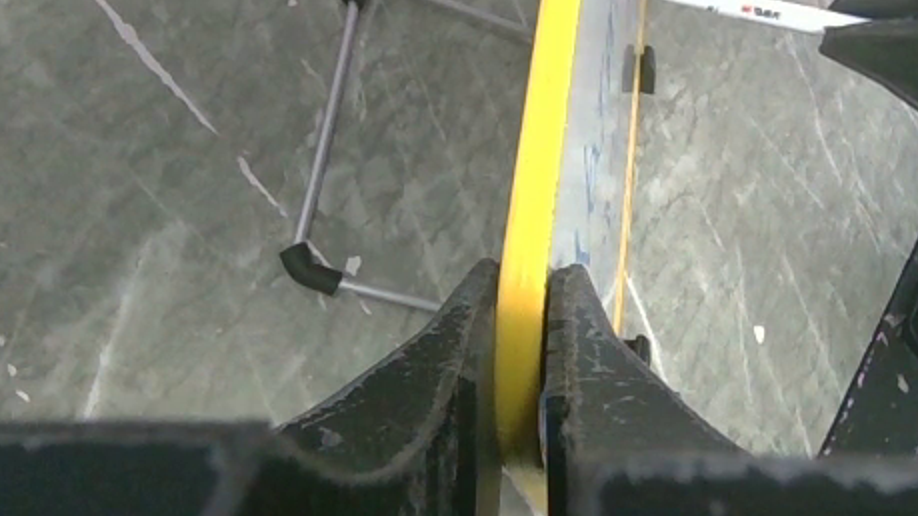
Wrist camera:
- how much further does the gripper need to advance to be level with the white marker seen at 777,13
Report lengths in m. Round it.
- 0.18 metres
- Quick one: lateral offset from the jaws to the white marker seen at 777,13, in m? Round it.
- 0.09 metres right
